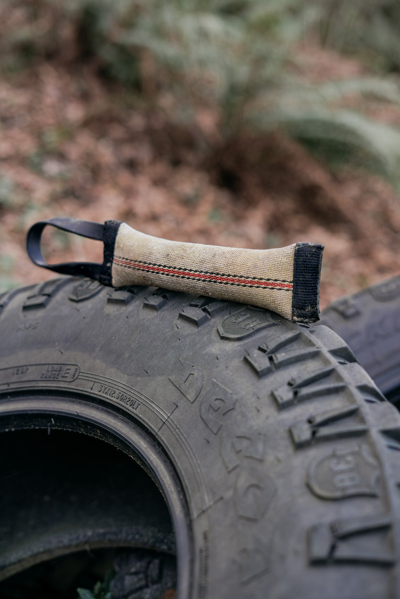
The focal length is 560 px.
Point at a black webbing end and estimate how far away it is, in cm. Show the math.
Pixel: (306, 282)
Edge pixels: (304, 321), (309, 243)
Size in pixels = sqrt((309 - 304)^2 + (321 - 243)^2) = 78 px
True size ≈ 8.8 cm
Distance = focal length * true size / size in pixels = 560 * 8.8 / 78 = 63.2 cm
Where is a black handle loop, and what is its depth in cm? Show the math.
Pixel: (71, 228)
Edge pixels: (26, 237), (102, 264)
Size in pixels = sqrt((102 - 26)^2 + (264 - 237)^2) = 81 px
True size ≈ 11.5 cm
Distance = focal length * true size / size in pixels = 560 * 11.5 / 81 = 79.5 cm
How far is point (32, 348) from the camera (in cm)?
73.5
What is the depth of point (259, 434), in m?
0.548
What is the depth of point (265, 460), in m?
0.530
